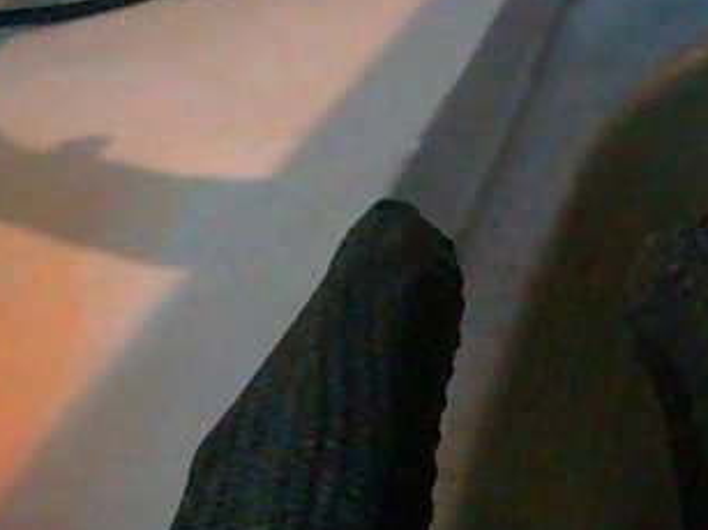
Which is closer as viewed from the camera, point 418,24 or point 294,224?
point 294,224

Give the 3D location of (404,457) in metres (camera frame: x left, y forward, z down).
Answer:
(-0.004, 0.071, 0.014)

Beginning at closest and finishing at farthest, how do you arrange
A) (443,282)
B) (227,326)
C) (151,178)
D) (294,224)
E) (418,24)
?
1. (443,282)
2. (227,326)
3. (294,224)
4. (151,178)
5. (418,24)

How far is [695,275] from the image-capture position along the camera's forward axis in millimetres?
84

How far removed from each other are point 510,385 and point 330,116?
105 mm

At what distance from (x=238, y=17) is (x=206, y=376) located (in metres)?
0.176

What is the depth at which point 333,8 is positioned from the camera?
0.297m

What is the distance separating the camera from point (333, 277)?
9.2 cm

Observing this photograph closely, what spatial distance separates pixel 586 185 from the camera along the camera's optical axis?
0.648 feet

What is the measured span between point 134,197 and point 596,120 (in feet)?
0.355

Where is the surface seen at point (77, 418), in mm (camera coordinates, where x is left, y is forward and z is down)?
(44, 162, 25)

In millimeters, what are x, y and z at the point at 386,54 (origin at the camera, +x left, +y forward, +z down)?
(-9, 259, -60)

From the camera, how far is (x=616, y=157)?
0.681 ft

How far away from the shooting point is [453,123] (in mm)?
215

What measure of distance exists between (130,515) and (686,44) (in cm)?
17.4

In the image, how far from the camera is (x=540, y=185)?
191 mm

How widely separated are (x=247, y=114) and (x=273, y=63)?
0.101 ft

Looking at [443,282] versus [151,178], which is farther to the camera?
[151,178]

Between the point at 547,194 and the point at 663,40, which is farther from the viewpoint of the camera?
the point at 663,40

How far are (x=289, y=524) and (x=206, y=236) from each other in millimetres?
141

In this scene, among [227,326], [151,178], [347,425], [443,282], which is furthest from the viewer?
[151,178]

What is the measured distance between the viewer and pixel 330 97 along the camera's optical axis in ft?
0.799

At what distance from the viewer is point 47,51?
31.8 centimetres
